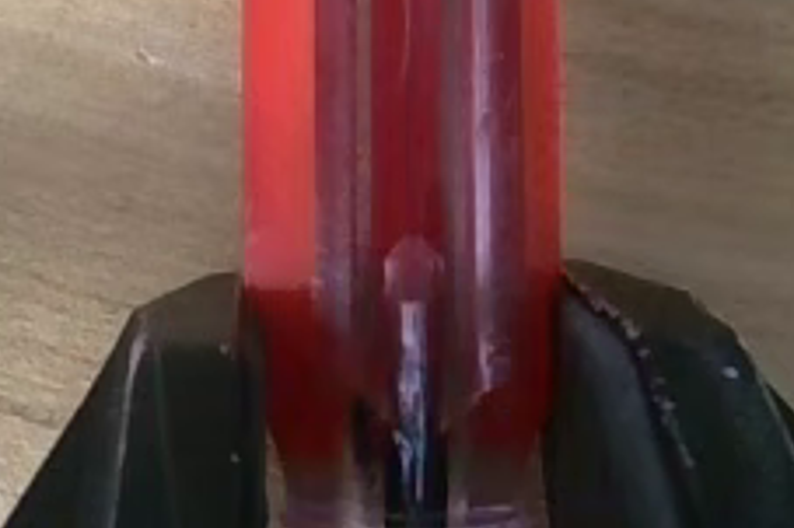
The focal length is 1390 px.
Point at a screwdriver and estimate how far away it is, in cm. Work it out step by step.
Pixel: (400, 19)
Opposite edges: (246, 266), (557, 264)
Size in pixels = √((557 − 246)² + (266 − 264)²) = 311 px
Physical size ≈ 2.1 cm
Depth = focal length × physical size / size in pixels = 1390 × 2.1 / 311 = 9.4 cm
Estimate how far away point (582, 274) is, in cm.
9.8
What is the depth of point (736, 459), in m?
0.07
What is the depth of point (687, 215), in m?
0.12
